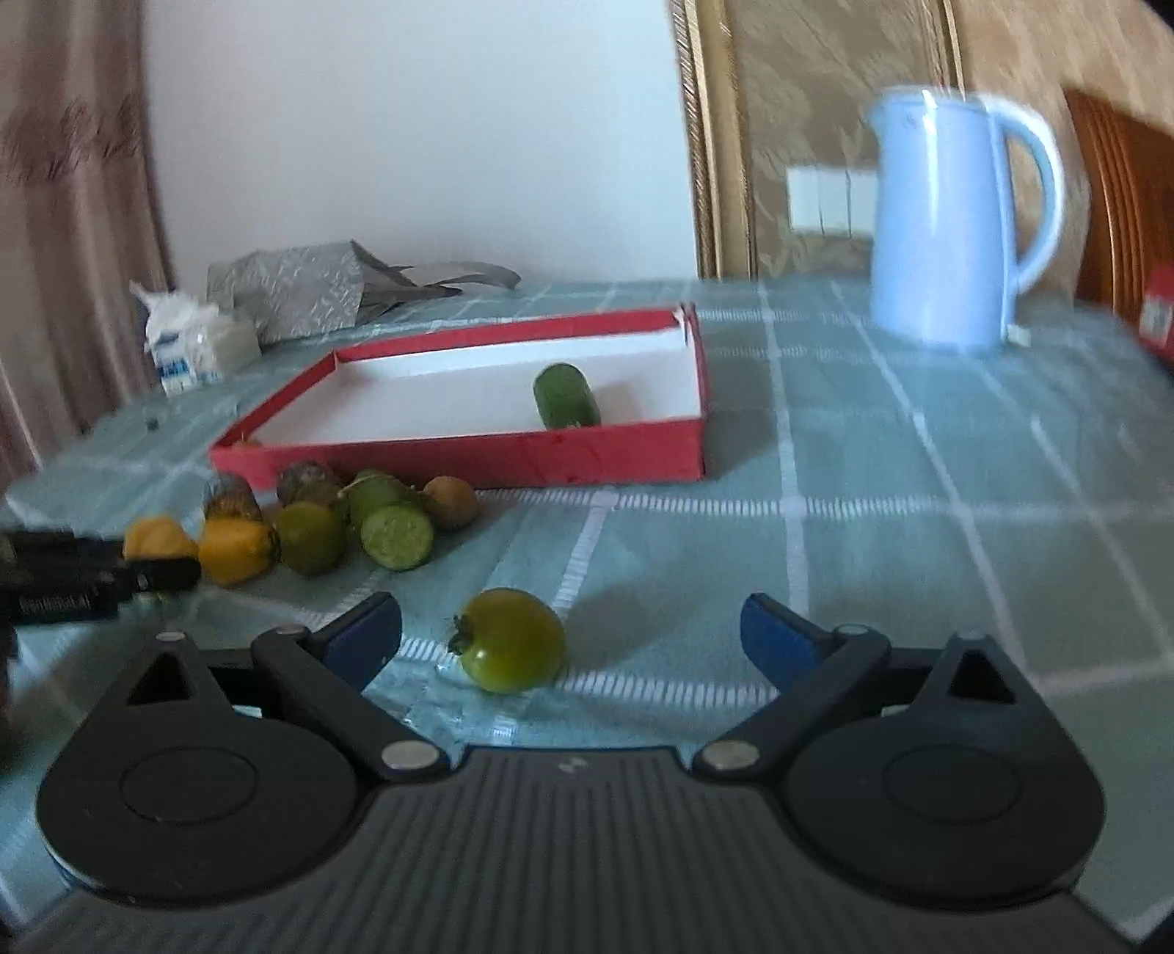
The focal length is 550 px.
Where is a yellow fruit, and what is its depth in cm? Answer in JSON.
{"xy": [238, 551], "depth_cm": 23.4}
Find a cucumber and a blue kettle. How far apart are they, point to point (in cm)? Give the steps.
Cucumber: at (564, 395), depth ≈ 30.7 cm
Blue kettle: at (952, 276), depth ≈ 37.0 cm
Difference across the image ≈ 35.8 cm
Depth difference = 37.0 − 30.7 = 6.3 cm
Distance = √(difference across the image² + depth difference²) = √(35.8² + 6.3²) = 36.4 cm
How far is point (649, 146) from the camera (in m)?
0.733
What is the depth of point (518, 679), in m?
0.161
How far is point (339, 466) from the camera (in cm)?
29.1
